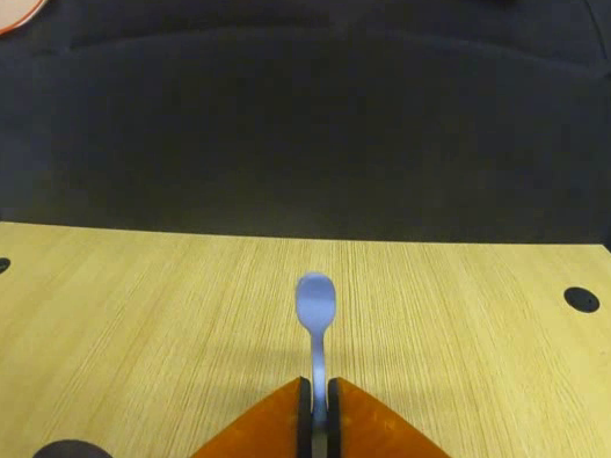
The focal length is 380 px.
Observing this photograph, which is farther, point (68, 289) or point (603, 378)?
point (68, 289)

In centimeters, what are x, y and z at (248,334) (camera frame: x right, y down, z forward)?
(-4.9, 10.2, 31.5)

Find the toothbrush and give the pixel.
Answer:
(315, 321)

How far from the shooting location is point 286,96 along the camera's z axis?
15.40 inches

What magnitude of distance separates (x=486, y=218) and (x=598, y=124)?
0.212 m

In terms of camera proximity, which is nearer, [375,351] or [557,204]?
[375,351]

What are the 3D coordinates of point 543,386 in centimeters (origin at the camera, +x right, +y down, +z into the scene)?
(20.1, 14.6, 24.9)

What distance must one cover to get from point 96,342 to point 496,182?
478 millimetres

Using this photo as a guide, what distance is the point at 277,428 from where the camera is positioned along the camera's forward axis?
0.101 meters

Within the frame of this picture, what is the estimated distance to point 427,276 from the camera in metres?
0.395

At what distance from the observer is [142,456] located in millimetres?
195

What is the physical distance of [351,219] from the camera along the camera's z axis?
47.6cm

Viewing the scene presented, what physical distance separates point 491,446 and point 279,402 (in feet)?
0.639

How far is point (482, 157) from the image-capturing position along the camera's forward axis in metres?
0.407

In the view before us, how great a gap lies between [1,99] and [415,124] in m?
0.584

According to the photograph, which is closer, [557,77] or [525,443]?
[525,443]

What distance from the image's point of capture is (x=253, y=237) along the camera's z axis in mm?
468

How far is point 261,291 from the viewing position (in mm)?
371
